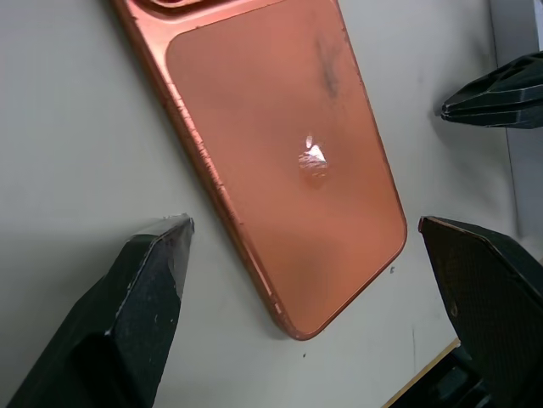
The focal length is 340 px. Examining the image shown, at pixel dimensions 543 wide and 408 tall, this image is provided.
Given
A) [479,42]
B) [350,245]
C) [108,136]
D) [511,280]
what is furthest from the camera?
[479,42]

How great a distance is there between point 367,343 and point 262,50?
0.430 feet

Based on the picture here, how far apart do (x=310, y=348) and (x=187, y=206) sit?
3.06 inches

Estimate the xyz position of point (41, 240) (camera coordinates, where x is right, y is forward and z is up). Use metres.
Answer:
(-0.059, 0.085, -0.009)

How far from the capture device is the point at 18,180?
81 millimetres

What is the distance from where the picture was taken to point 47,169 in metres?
0.085

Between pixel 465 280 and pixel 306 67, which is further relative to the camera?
pixel 306 67

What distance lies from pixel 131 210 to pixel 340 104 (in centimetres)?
8.2

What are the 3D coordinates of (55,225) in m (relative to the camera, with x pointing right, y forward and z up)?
(-0.056, 0.086, -0.005)

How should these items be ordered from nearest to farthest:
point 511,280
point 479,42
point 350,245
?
point 511,280 < point 350,245 < point 479,42

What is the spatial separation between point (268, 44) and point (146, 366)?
9.5 cm

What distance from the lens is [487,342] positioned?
7.0 cm

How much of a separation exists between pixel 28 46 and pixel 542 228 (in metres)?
0.288

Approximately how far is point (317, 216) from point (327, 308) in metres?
0.036

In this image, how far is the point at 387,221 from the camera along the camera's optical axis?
144 mm

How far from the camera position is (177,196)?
0.335ft

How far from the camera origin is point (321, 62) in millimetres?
118

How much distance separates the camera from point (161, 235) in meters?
0.076

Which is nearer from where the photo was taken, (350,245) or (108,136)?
(108,136)

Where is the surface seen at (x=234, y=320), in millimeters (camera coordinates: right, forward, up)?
(-13, 115, -40)

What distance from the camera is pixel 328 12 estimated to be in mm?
116

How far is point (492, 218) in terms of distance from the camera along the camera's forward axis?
20.9cm

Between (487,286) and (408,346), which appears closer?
(487,286)
